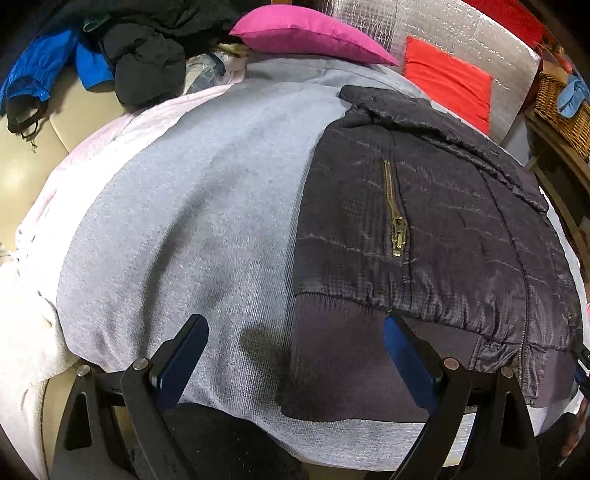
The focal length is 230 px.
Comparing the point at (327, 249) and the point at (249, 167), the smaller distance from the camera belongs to the point at (327, 249).
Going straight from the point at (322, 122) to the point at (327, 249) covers 24.0 cm.
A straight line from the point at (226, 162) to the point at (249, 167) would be 2.8 cm long.
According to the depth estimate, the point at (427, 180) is 21.5 cm from the camera.
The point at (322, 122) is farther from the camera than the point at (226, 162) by 7.4 cm.
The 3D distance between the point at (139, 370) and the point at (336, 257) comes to 12.3 cm.
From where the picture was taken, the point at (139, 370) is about 6.1 cm away.
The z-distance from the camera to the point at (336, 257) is 14.1 cm.
